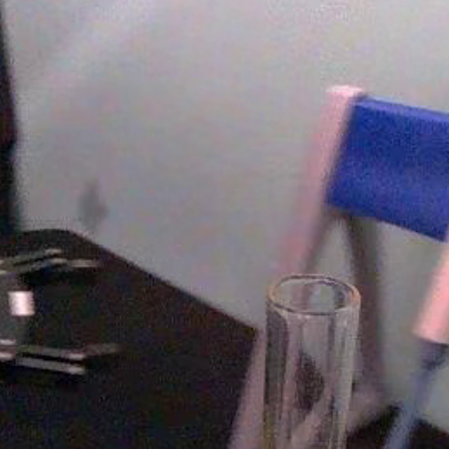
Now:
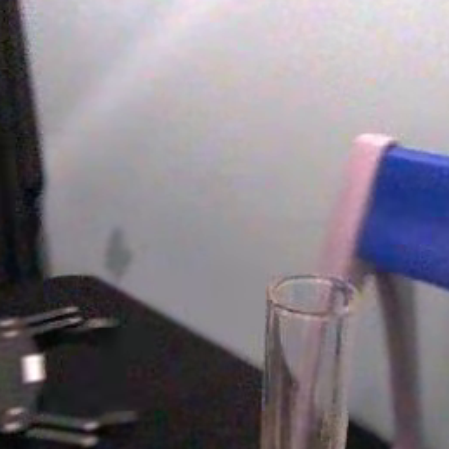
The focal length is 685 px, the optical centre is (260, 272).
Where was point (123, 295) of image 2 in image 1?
[97, 247]
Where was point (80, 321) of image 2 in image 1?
[64, 261]
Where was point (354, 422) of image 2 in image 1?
hidden
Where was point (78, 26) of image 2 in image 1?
out of view
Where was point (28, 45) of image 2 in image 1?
out of view
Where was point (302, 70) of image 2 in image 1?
[276, 24]
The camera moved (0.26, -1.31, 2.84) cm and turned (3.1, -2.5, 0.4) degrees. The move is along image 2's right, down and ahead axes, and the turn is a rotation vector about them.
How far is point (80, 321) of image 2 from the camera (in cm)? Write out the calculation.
Same point in image 1: (64, 261)
Lens distortion: small
Corrected for the turn = (64, 261) rotated by (-3.1, 2.5, -0.4) degrees = (96, 299)
Disparity in y = 299 - 321 = -22 px
Pixels from centre = 299 - 272 = 27 px
Depth = (focal length * move down - pixels from centre * move ahead) / disparity = (685 * (-1.31) - 27 * 2.84) / (-22) = (-897.35 - 76.68) / (-22) = -974.03 / (-22) = 44.3 cm
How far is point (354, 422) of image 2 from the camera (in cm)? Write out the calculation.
Same point in image 1: hidden, so can't triangulate
Depth ~ 61.3 cm
